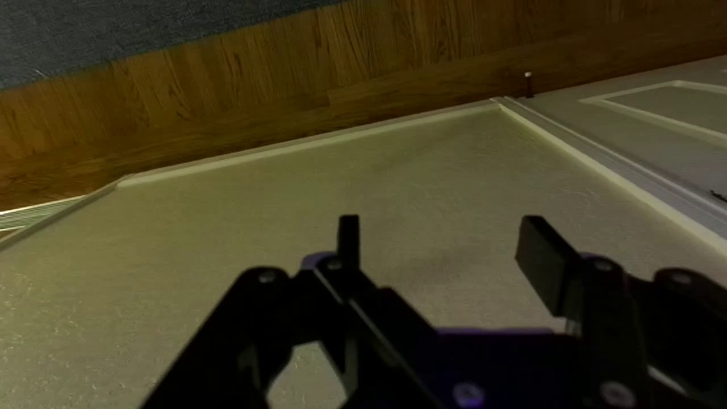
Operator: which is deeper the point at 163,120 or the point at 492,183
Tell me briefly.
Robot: It would be the point at 163,120.
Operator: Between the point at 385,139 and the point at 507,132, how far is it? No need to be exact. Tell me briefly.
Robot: Close to 35 cm.
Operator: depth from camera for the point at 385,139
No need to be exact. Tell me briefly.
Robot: Maybe 119 cm.
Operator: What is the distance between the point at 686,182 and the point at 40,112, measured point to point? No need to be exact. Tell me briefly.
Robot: Roughly 183 cm in a straight line.
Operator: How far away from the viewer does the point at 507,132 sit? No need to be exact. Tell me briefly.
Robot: 98 cm.
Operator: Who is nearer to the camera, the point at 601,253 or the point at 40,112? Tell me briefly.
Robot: The point at 601,253 sits closer.
